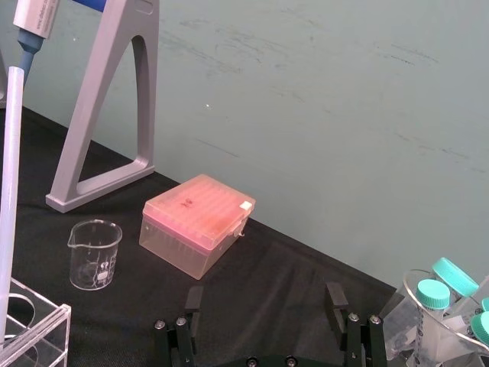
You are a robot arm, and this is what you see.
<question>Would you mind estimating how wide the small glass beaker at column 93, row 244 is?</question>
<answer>3.4 cm</answer>
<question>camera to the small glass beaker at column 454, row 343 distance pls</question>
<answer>21.0 cm</answer>
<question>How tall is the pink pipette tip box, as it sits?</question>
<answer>5.3 cm</answer>
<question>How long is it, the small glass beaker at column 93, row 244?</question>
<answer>5.8 cm</answer>
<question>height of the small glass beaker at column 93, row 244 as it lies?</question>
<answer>5.0 cm</answer>
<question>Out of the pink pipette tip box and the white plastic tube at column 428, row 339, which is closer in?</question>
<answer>the white plastic tube</answer>
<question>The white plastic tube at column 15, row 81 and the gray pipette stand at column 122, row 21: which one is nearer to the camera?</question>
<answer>the white plastic tube</answer>
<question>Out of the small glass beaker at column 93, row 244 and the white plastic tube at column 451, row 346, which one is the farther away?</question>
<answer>the small glass beaker</answer>
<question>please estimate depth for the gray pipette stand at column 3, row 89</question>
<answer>48.5 cm</answer>
